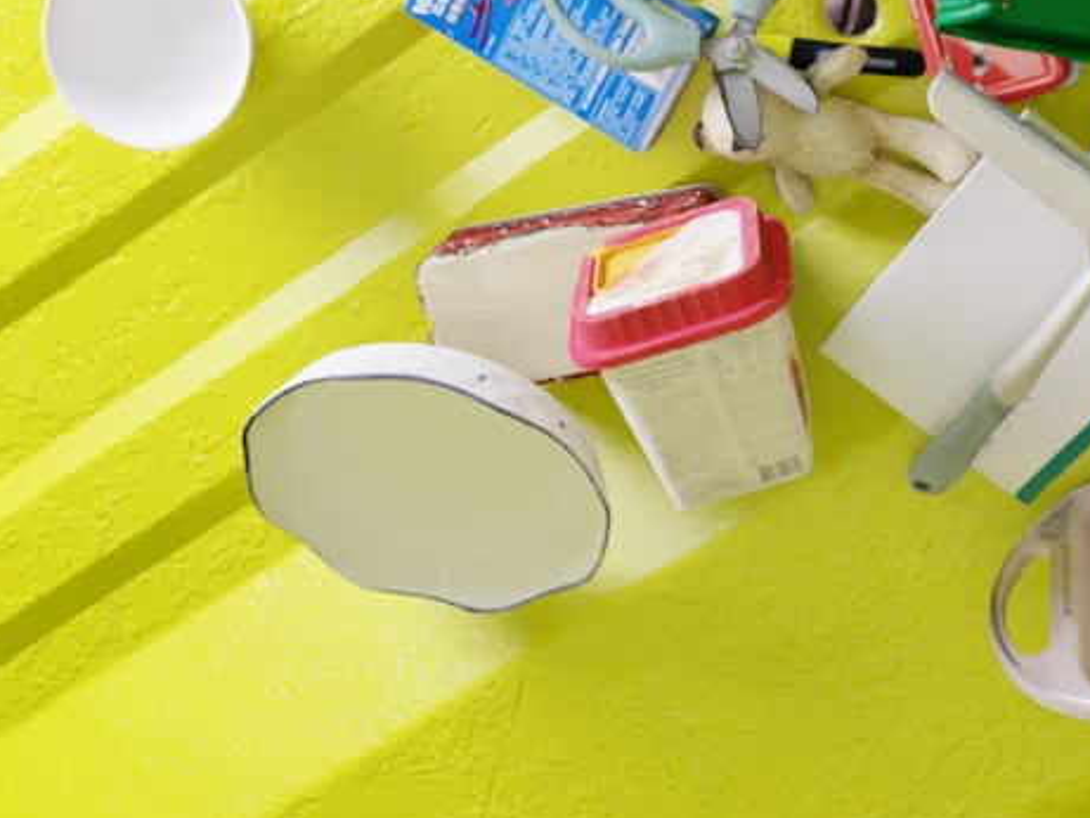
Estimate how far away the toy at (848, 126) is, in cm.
116.3
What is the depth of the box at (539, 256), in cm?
119.0
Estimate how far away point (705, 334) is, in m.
1.05
